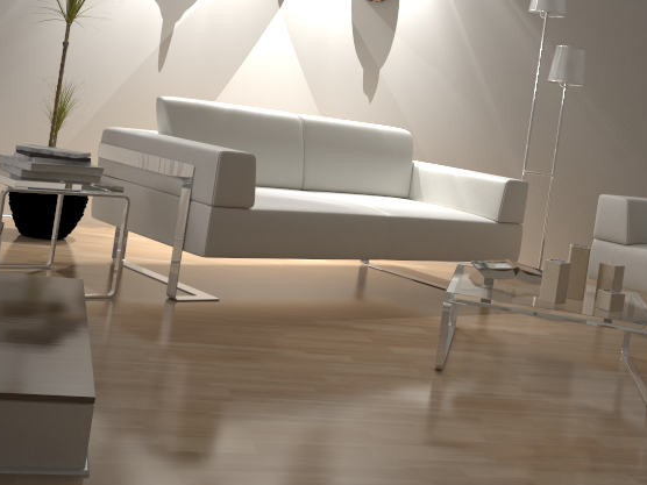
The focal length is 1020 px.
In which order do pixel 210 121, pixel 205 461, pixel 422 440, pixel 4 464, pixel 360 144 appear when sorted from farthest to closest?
pixel 360 144
pixel 210 121
pixel 422 440
pixel 205 461
pixel 4 464

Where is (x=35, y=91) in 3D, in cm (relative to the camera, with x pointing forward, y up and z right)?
(531, 78, -148)

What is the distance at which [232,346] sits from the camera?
3293mm

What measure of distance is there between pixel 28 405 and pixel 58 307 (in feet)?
2.56

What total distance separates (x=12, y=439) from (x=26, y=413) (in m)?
0.05

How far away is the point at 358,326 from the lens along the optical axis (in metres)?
3.85

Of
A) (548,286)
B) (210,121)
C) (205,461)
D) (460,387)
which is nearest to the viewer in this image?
(205,461)

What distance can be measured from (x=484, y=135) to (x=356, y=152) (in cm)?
131

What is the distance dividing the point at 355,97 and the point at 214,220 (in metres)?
2.21

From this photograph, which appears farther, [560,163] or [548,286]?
[560,163]

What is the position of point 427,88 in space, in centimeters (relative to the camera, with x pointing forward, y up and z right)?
(582, 89, 60)

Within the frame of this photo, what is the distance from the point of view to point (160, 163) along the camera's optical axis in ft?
13.0

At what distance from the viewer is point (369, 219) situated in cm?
420

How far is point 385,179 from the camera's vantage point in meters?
5.04

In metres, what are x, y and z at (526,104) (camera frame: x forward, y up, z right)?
(5.99, 0.82, 1.21)

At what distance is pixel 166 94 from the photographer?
5470 millimetres

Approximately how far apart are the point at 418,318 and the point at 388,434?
1.58m

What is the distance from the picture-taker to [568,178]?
613 centimetres

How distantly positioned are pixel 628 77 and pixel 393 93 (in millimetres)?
1539

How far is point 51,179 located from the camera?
3.60m

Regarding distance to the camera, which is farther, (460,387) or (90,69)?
(90,69)

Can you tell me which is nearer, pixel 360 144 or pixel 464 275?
pixel 464 275

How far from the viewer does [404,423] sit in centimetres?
271
